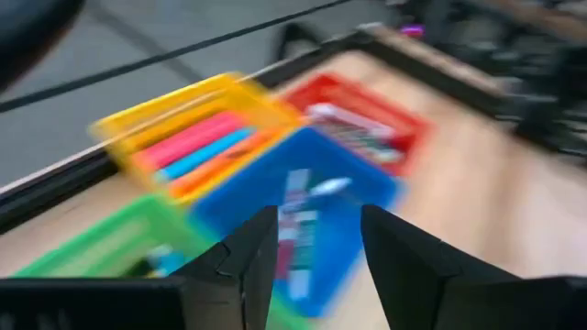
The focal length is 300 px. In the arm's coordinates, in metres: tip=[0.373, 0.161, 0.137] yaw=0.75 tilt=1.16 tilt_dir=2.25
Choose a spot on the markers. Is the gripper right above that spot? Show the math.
Markers: pixel (195, 145)
Spot straight below the gripper: (286, 314)
Gap right in the picture ≈ -0.092 m
Gap up in the picture ≈ 0.162 m
Picture right, in the arm's axes = (cos(yaw), sin(yaw)) = (cos(0.75), sin(0.75)) = (0.732, 0.682)
Picture up, in the arm's axes = (-sin(yaw), cos(yaw)) = (-0.682, 0.732)
Move = gap right * picture right + gap up * picture up = -0.092 * (0.732, 0.682) + 0.162 * (-0.682, 0.732) = (-0.178, 0.056) m
Target = tip + move = (0.373, 0.161) + (-0.178, 0.056) = (0.195, 0.217) m
Length of the move = sqrt((-0.178)^2 + 0.056^2) = 0.187 m
Lined up (within 0.02 m)? 0.187 >= 0.02, so no
